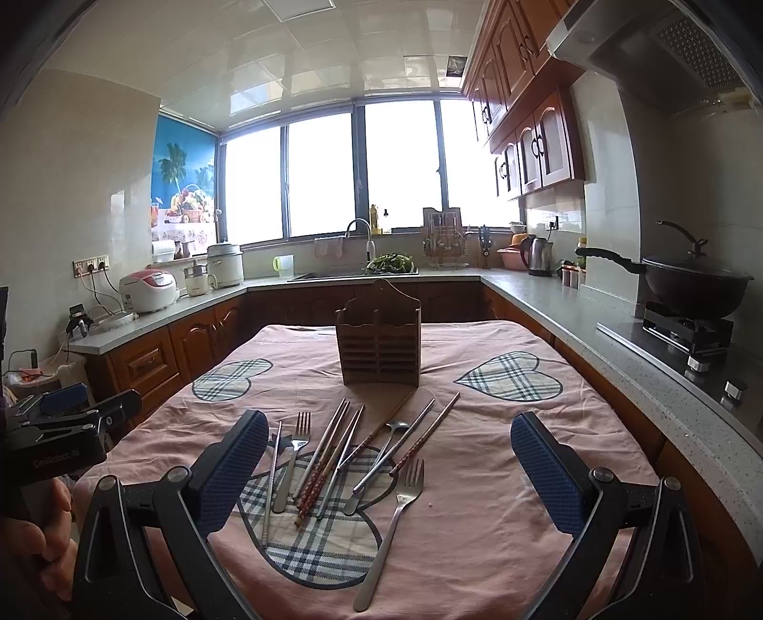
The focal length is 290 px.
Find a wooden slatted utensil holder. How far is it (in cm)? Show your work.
Pixel: (380, 324)
Edges: (377, 382), (379, 280)
Size in pixels = sqrt((379 - 377)^2 + (382 - 280)^2) = 102 px
True size ≈ 18.7 cm
Depth = focal length * true size / size in pixels = 290 * 18.7 / 102 = 53.2 cm
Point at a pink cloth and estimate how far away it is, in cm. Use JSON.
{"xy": [475, 547], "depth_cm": 19.7}
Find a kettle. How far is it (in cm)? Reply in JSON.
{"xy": [539, 263], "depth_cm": 148.4}
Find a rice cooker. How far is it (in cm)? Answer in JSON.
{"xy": [223, 257], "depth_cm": 168.7}
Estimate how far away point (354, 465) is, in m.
0.32
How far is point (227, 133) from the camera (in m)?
2.01
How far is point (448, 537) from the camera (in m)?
0.21
